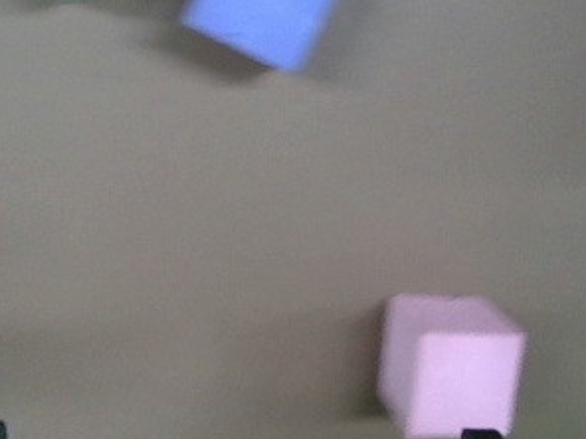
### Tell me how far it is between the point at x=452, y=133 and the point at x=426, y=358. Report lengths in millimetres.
roughly 135mm

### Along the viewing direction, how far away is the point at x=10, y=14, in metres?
0.399m, roughly.

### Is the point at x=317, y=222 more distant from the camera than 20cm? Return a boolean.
True

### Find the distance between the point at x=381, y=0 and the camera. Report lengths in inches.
About 16.9in.

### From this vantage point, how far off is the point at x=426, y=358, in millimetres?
The depth is 409mm.

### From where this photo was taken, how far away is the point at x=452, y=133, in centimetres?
45.5cm or so.

